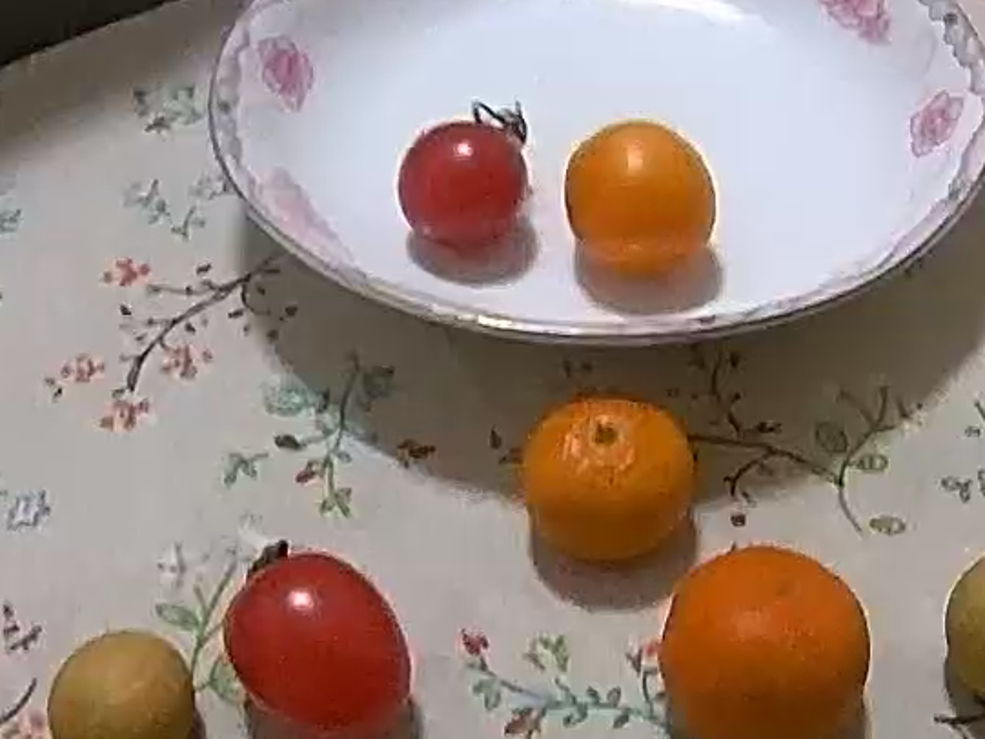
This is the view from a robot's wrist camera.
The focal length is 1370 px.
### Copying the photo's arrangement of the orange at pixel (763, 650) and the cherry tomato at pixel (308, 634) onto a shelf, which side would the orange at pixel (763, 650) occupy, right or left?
Right.

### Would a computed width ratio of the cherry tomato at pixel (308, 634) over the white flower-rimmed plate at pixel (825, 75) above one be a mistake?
Yes.

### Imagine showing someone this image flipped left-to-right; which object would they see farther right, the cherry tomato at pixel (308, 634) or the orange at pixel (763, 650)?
The cherry tomato.

